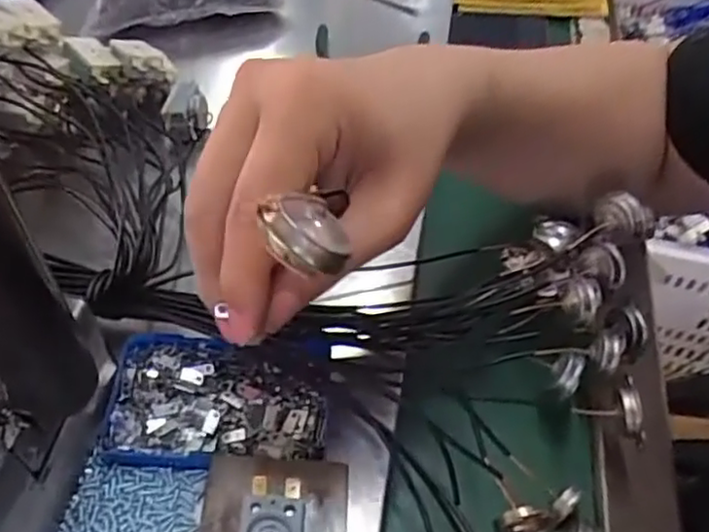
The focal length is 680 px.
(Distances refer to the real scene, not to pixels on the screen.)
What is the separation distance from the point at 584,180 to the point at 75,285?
28.4 centimetres

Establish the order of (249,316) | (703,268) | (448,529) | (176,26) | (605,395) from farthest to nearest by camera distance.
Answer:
(703,268) > (176,26) > (605,395) > (448,529) > (249,316)

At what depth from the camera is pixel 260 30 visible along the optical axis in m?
0.595

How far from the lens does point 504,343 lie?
363 mm

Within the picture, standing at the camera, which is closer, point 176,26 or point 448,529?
point 448,529

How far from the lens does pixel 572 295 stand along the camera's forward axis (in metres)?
0.374

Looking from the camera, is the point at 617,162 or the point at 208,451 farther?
the point at 617,162

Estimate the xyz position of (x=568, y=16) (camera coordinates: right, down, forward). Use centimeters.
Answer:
(18.7, -22.2, 63.7)

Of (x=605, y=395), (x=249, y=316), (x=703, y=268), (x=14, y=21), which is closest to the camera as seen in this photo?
(x=249, y=316)

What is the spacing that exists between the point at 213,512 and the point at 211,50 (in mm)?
427

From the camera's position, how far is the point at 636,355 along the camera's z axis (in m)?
0.371

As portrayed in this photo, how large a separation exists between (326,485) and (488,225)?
0.233 meters

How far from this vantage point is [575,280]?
372 millimetres

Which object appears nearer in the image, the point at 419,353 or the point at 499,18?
the point at 419,353

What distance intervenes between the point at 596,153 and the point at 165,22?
1.259 feet

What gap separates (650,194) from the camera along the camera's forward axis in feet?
1.369

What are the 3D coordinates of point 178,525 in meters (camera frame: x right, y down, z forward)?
(-0.084, 0.124, 0.312)

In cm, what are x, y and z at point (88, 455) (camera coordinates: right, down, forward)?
(-13.7, 9.8, 33.1)

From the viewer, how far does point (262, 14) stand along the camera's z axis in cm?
58.7

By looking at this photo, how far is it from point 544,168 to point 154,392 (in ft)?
0.777

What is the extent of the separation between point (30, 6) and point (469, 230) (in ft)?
1.102

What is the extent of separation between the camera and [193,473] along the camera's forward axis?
1.068 feet

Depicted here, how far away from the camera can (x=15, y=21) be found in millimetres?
421
